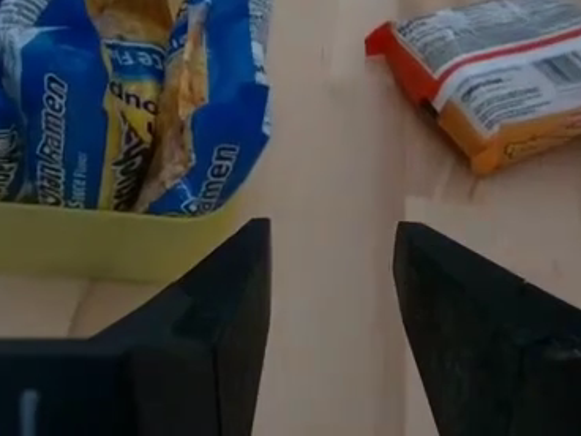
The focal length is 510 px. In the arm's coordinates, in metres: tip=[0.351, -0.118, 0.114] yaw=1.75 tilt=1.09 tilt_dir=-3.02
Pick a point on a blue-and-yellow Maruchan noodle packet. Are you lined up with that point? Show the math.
Blue-and-yellow Maruchan noodle packet: pixel (213, 130)
Spot straight below the gripper: (288, 406)
Gap right in the picture ≈ -0.032 m
Gap up in the picture ≈ 0.042 m
Picture right, in the arm's axes = (cos(yaw), sin(yaw)) = (cos(1.75), sin(1.75)) = (-0.178, 0.984)
Picture up, in the arm's axes = (-sin(yaw), cos(yaw)) = (-0.984, -0.178)
Move = gap right × picture right + gap up × picture up = -0.032 × (-0.178, 0.984) + 0.042 × (-0.984, -0.178) = (-0.036, -0.039) m
Goal = tip + move = (0.351, -0.118) + (-0.036, -0.039) = (0.315, -0.157) m
Distance to move = √((-0.036)² + (-0.039)²) = 0.053 m
Lined up (within 0.02 m)? 0.053 ≥ 0.02, so no
